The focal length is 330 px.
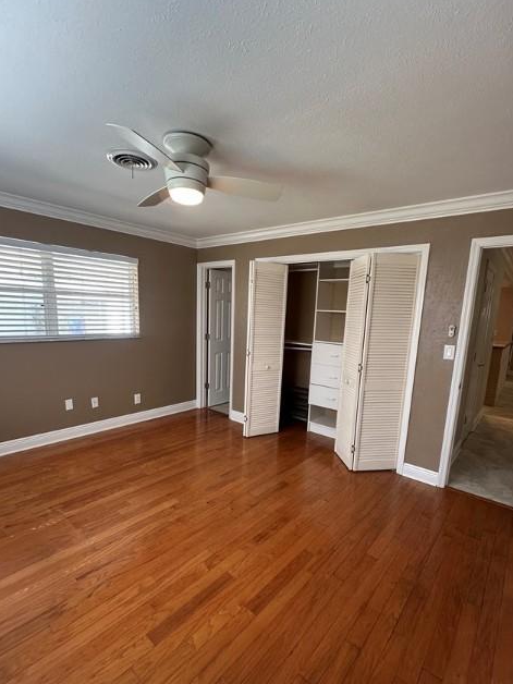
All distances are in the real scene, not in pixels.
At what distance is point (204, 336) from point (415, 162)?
3522 mm

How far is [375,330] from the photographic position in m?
3.12

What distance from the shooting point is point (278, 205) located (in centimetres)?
317

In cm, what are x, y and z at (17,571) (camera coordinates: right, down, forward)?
(-138, 134, 181)

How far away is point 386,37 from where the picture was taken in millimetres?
1278

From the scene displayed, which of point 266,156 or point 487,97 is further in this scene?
point 266,156

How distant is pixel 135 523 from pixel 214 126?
2.57 meters

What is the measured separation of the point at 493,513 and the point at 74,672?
2.99m

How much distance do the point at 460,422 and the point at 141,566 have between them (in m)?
3.39

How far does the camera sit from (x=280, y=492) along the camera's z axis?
9.03 ft

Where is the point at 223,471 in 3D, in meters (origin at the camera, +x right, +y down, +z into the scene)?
(-0.31, 1.27, 3.10)

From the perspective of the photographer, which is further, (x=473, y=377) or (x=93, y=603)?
(x=473, y=377)

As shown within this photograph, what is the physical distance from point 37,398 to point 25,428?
332mm

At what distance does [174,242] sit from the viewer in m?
4.64

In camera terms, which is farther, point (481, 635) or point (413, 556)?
point (413, 556)

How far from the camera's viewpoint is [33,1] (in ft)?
4.01

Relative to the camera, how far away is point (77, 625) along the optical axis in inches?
58.8

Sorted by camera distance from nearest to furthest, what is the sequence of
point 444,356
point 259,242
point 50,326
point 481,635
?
point 481,635 < point 444,356 < point 50,326 < point 259,242

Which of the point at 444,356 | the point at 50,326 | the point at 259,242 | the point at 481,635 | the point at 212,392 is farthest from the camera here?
the point at 212,392

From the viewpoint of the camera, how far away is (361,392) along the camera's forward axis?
3139mm

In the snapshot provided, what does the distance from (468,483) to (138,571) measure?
298cm

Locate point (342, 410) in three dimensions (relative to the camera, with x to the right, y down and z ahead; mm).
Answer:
(935, 761, 3510)

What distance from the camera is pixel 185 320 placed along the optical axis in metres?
4.87
